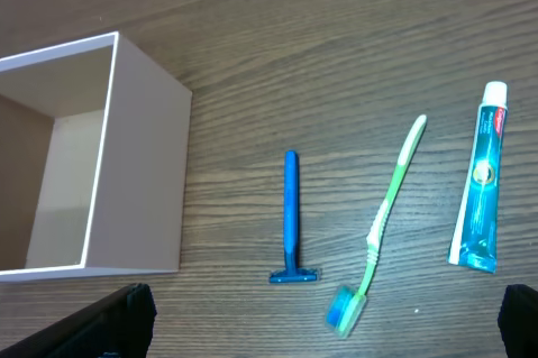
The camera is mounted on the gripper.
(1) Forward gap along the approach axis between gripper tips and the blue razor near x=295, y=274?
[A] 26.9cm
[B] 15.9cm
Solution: [B] 15.9cm
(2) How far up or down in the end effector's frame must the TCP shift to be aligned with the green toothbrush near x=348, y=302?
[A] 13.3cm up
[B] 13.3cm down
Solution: [B] 13.3cm down
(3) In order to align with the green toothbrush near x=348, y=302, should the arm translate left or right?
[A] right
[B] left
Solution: [A] right
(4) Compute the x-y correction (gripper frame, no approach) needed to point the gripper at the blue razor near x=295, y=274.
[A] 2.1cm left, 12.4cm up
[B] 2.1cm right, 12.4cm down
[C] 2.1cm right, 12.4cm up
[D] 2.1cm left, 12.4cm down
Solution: [D] 2.1cm left, 12.4cm down
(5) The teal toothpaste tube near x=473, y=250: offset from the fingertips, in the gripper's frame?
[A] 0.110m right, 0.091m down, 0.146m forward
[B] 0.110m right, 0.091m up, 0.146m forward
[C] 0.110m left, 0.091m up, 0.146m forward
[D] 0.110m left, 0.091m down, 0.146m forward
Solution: [A] 0.110m right, 0.091m down, 0.146m forward
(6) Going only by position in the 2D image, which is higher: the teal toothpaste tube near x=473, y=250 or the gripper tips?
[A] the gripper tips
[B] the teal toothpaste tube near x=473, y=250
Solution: [B] the teal toothpaste tube near x=473, y=250
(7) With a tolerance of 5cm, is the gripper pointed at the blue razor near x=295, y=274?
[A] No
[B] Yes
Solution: [A] No
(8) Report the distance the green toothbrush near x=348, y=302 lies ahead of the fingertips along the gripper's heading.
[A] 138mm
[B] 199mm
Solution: [A] 138mm
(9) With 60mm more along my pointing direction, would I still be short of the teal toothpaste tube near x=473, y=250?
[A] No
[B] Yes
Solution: [B] Yes
